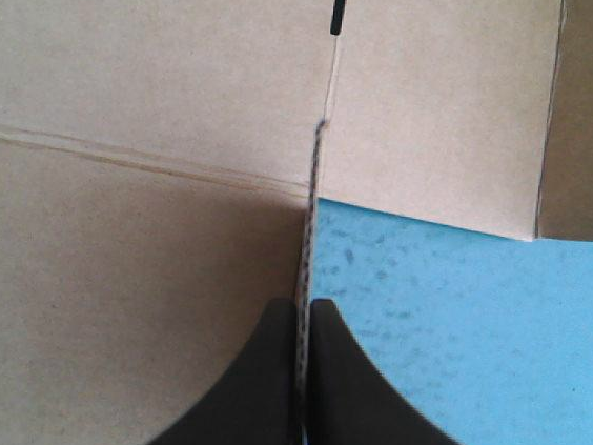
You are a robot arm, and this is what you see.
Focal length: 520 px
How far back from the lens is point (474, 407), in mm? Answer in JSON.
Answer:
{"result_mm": 224}
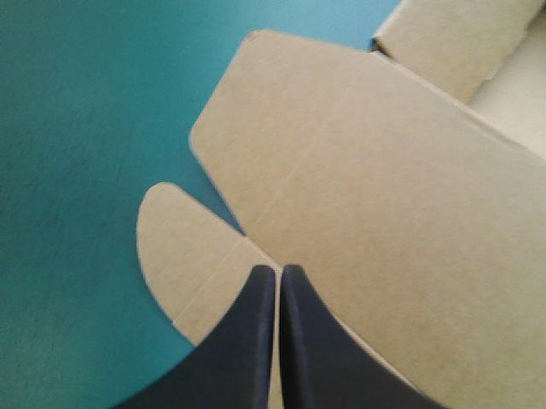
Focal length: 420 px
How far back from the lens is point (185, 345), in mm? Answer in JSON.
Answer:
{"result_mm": 351}
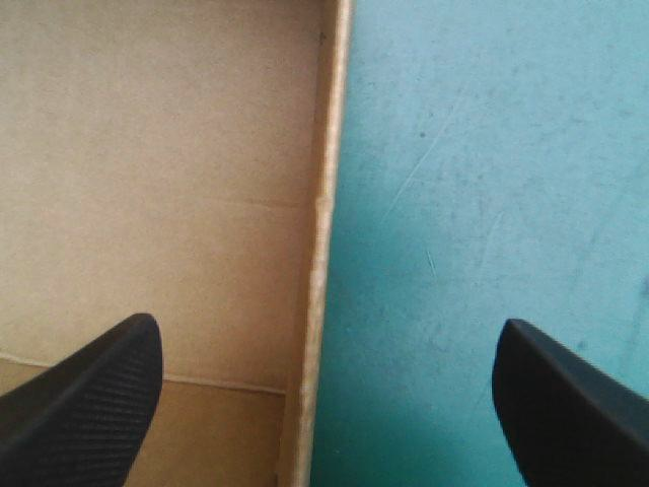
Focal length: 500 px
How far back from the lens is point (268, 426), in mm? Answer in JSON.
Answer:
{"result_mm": 211}
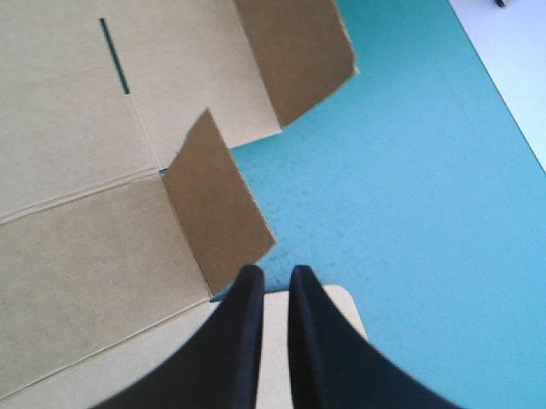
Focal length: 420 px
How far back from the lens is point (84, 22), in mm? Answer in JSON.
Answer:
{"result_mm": 296}
